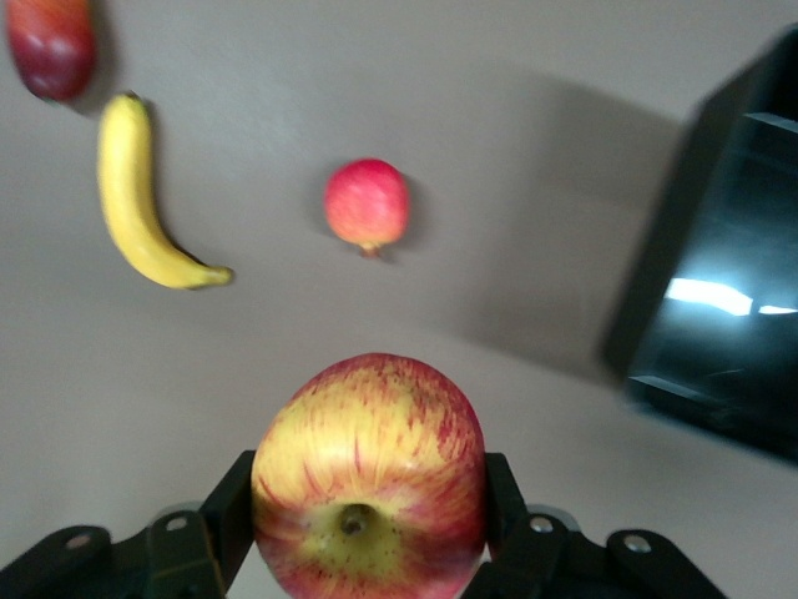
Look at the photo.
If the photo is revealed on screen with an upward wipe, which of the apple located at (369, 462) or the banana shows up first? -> the apple
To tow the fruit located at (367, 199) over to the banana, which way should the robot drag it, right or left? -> left
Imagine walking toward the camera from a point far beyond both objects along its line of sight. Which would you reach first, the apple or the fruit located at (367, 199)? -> the fruit
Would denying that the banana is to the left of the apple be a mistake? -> yes
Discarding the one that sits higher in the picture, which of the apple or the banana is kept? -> the apple
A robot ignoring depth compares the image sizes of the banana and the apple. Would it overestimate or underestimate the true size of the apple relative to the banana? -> overestimate
